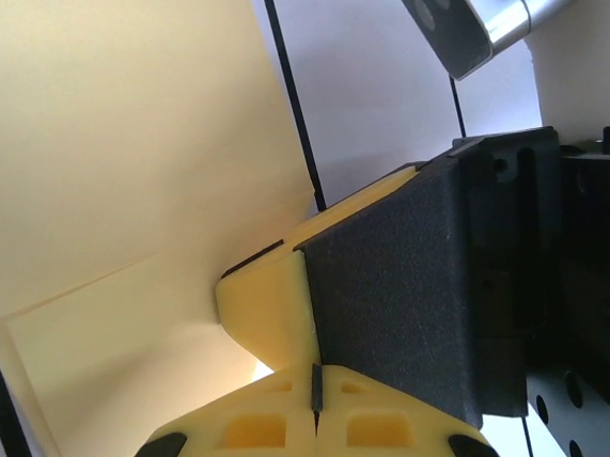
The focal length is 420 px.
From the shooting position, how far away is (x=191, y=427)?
2.60 inches

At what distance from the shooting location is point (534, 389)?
0.321 feet

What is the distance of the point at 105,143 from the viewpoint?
0.345 feet

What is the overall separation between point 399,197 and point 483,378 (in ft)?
0.152

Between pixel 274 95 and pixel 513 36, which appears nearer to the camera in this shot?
pixel 513 36

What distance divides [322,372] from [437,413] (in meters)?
0.025

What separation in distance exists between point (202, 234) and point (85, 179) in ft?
0.106

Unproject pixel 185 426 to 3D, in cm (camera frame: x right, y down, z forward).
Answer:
(-1.9, 3.1, 6.6)

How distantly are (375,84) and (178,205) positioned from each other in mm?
96

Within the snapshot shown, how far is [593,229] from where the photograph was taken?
77mm

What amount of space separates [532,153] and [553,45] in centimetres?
2.6

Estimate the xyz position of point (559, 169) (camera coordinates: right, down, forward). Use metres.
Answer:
(0.051, -0.012, 0.084)

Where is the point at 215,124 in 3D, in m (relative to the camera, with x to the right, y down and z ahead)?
(-0.026, -0.030, 0.124)

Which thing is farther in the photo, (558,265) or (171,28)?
(171,28)

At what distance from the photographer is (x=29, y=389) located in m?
0.092

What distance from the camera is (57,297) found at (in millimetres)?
97

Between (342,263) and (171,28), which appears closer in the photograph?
(342,263)

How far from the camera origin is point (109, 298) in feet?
0.339

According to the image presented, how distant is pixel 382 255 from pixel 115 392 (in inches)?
2.87

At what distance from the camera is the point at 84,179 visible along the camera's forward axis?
102mm

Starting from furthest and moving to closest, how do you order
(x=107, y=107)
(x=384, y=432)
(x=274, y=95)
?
(x=274, y=95) → (x=107, y=107) → (x=384, y=432)

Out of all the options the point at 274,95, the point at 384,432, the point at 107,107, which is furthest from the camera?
the point at 274,95

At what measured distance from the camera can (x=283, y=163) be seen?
0.138 m
